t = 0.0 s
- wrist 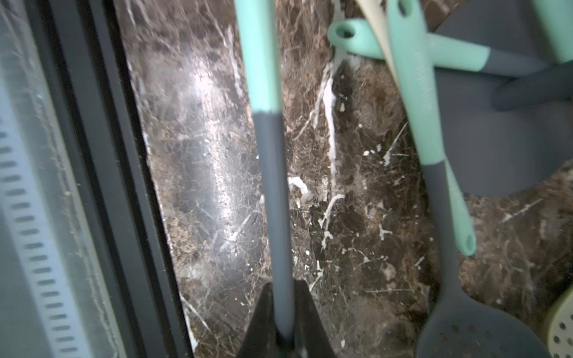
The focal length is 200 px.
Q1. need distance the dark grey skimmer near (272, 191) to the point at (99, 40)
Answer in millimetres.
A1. About 196 mm

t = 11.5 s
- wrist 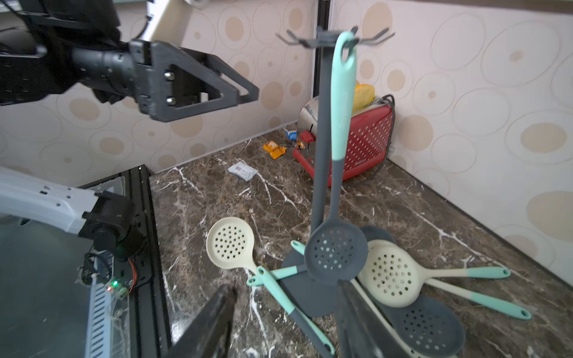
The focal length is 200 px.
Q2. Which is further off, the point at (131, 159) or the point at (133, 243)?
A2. The point at (131, 159)

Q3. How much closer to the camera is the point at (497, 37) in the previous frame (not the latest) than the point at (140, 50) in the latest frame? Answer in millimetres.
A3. 40 mm

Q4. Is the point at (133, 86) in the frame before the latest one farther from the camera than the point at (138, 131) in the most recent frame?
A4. No

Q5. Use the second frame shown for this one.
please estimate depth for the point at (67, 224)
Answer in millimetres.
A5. About 355 mm

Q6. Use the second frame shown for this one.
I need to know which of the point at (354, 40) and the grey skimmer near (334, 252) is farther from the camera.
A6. The grey skimmer near (334, 252)

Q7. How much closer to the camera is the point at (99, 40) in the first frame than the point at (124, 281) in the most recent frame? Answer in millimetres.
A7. 269 mm

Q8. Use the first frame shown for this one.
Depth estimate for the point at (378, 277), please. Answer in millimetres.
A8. About 176 mm

